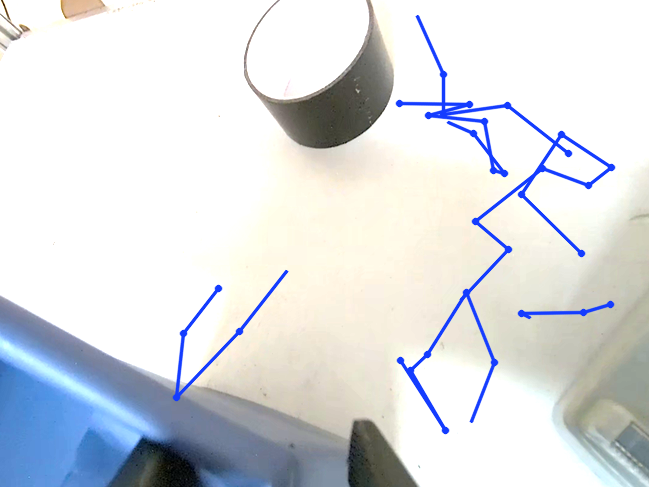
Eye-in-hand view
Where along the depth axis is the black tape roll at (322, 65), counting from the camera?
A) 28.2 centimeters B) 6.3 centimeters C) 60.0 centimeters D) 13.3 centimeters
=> A
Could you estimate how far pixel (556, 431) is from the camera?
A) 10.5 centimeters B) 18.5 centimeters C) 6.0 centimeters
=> B
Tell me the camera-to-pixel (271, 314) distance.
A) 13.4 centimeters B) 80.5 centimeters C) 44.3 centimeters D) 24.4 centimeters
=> D
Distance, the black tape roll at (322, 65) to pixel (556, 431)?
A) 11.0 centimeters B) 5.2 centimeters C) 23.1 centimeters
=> C
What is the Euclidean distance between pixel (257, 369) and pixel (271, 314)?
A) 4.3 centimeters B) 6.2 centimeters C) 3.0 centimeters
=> C
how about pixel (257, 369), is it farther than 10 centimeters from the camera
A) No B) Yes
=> B
